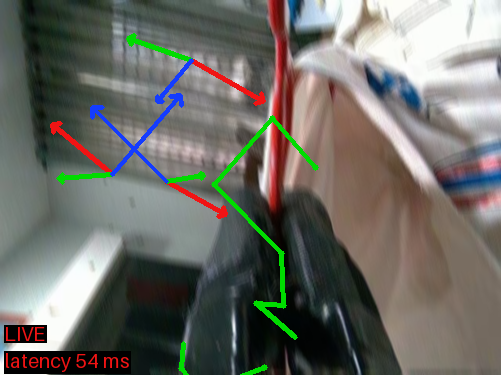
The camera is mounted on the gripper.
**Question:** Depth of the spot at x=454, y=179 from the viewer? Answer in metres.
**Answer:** 0.181 m

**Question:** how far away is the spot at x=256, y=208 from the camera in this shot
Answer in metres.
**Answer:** 0.077 m

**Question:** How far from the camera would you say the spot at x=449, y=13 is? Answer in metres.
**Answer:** 0.169 m

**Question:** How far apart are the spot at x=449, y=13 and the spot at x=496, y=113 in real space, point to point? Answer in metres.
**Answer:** 0.059 m

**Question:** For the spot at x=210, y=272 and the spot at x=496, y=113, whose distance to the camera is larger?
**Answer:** the spot at x=496, y=113

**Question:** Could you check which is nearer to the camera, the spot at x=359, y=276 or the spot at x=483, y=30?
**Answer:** the spot at x=359, y=276

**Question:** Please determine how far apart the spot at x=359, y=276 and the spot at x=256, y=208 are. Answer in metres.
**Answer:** 0.027 m

